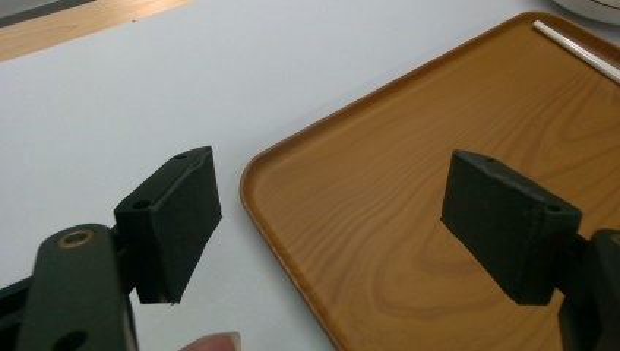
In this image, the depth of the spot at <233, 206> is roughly 8.8 inches.
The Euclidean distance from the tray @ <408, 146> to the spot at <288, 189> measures 4.0 inches.
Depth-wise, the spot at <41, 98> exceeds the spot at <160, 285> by 7.5 inches.
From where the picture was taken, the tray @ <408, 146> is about 9.8 inches away.
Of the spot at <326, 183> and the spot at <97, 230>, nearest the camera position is the spot at <97, 230>.
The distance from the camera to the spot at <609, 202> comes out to 8.9 inches.
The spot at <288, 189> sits 9.0 inches from the camera.
